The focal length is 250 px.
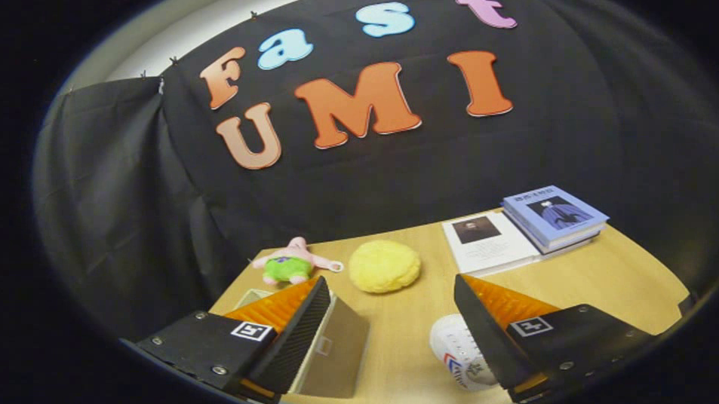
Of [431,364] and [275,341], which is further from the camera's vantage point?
[431,364]

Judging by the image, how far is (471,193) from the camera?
2.544 ft

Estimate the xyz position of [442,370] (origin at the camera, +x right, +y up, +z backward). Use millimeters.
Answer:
(109, -284, -263)

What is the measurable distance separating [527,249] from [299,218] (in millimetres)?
779

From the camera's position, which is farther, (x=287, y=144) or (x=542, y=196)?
(x=287, y=144)

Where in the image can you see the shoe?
(462, 362)

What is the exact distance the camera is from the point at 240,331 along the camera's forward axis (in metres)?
0.078

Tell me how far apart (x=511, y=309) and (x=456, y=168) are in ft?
2.394

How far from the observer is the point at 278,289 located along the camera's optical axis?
0.601 metres

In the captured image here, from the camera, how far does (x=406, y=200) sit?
0.830 m

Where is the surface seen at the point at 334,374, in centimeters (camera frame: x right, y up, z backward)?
(-4.2, -26.0, -24.6)

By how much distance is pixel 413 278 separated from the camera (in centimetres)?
47.3

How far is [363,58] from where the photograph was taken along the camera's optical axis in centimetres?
65.1

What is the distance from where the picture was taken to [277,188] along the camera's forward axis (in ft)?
2.953

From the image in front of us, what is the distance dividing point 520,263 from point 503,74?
2.150 ft

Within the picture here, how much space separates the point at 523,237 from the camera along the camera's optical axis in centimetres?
47.0

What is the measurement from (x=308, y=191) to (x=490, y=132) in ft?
2.179
